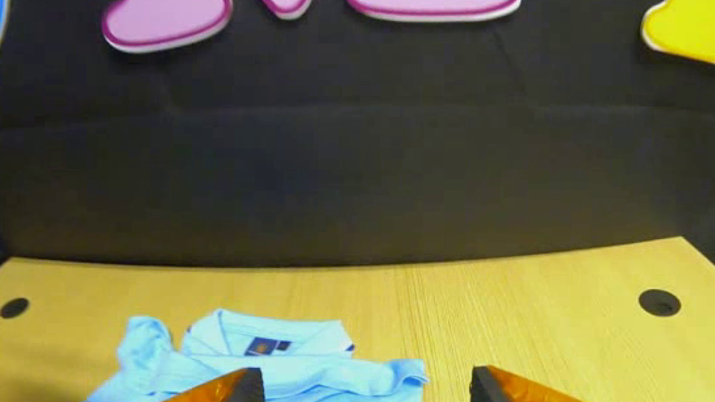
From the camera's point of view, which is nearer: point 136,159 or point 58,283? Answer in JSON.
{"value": "point 136,159"}
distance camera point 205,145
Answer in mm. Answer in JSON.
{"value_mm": 385}
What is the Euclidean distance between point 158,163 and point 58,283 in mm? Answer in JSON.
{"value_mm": 282}
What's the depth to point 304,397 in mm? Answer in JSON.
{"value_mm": 321}
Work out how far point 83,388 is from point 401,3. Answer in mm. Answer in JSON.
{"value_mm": 494}
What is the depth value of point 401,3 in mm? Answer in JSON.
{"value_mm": 311}
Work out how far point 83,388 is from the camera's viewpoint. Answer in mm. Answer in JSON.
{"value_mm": 309}
